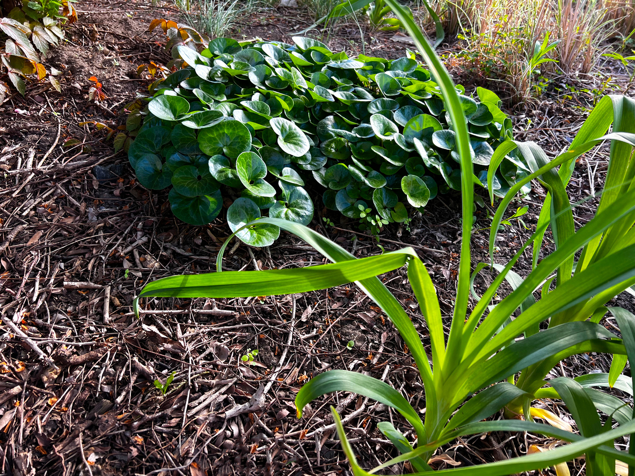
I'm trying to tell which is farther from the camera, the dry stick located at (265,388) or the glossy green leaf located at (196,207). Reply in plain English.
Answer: The glossy green leaf is farther.
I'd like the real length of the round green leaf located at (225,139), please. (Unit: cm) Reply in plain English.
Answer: I make the round green leaf located at (225,139) about 6.4 cm.
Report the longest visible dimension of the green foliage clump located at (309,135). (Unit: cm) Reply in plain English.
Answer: About 50.9 cm.
